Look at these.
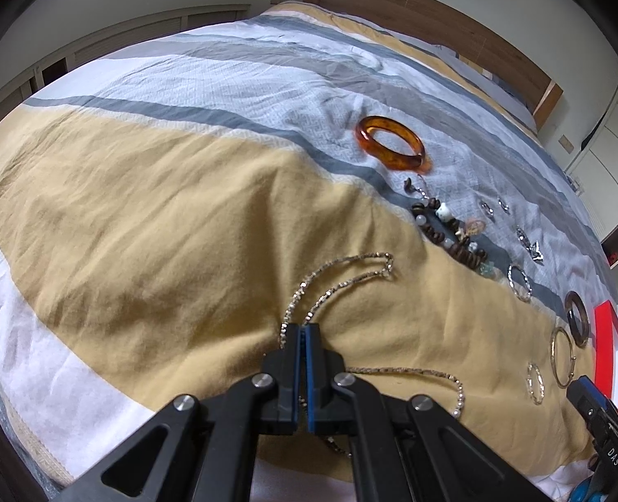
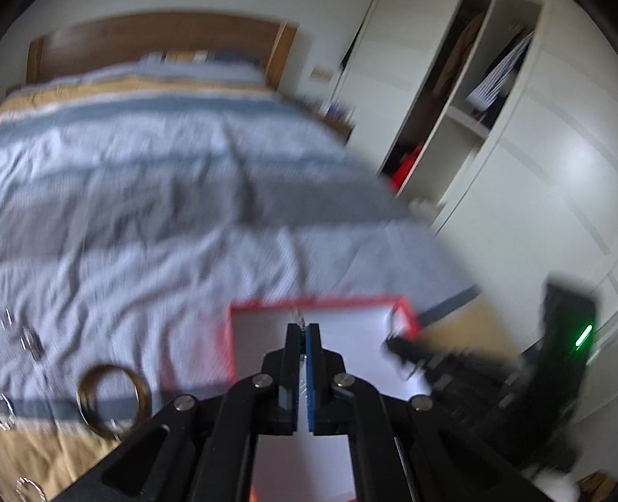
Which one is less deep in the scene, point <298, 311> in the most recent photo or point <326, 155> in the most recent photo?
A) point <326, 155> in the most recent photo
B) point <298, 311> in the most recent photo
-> B)
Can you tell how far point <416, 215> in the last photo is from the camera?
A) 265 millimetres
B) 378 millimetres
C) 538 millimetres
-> C)
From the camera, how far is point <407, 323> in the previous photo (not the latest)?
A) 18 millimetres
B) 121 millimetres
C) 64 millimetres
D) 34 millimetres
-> B)
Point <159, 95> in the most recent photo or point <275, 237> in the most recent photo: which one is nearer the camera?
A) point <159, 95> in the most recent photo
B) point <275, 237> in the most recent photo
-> B)
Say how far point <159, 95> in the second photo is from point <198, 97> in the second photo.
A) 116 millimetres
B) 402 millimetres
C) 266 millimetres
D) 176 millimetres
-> D)
